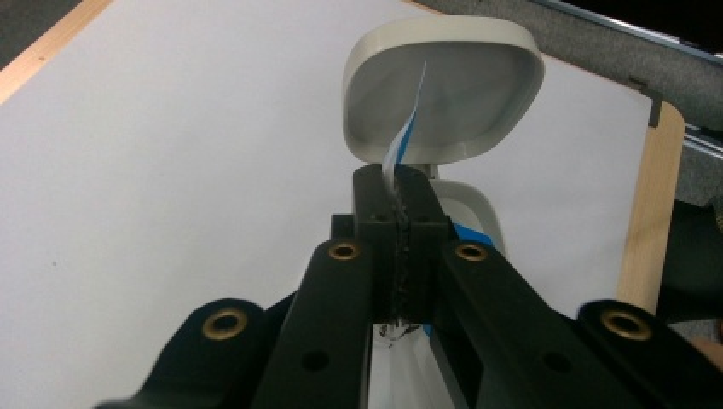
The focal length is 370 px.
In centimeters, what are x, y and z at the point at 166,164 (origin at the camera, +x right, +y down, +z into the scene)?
(-15.2, -3.1, 28.9)

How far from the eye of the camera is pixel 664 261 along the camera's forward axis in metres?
0.29

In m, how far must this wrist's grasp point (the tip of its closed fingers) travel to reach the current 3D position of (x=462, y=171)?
0.21

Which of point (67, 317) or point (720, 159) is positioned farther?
point (720, 159)

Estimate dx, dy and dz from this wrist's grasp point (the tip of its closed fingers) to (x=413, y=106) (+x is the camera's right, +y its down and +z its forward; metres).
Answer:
(0.011, -0.046, 0.037)

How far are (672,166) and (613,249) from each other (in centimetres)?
12.2

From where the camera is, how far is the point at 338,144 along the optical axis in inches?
12.04

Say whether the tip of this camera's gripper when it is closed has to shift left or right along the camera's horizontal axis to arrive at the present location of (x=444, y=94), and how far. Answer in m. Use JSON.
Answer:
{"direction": "right", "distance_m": 0.023}

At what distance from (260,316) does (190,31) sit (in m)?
0.36

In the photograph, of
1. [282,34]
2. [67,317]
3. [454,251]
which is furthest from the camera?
[282,34]

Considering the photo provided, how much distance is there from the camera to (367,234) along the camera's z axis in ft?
0.30

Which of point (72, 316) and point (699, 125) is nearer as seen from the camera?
point (72, 316)

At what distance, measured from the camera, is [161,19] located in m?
0.35

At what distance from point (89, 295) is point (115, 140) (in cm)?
12.3

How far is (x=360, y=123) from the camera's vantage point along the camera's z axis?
156 mm

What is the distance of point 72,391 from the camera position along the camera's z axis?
22.7cm

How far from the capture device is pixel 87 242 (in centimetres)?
26.2

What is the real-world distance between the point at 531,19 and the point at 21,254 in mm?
1520

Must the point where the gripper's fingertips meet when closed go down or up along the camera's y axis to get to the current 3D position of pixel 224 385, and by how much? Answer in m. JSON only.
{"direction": "down", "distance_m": 0.018}

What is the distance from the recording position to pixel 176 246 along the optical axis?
265 millimetres

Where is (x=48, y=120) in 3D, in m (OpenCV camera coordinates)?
(-0.254, -0.068, 0.298)

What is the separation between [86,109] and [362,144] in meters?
0.27

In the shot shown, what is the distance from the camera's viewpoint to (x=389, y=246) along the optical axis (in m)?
0.09

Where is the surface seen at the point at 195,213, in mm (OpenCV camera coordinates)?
(-123, 8, 275)

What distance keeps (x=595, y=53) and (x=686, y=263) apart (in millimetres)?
1239

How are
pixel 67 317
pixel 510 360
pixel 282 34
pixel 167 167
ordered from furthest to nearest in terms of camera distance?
1. pixel 282 34
2. pixel 167 167
3. pixel 67 317
4. pixel 510 360

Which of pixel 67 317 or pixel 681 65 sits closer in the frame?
pixel 67 317
